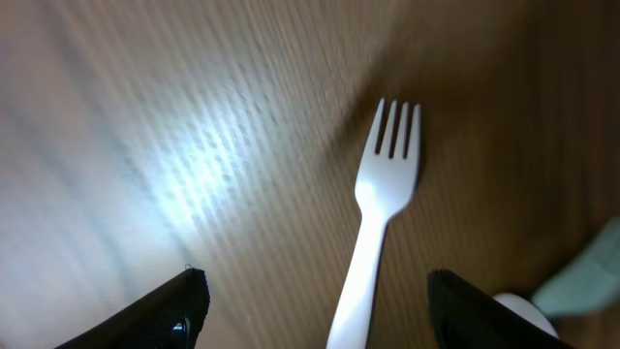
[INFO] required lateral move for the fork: right
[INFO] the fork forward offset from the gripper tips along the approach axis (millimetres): 61
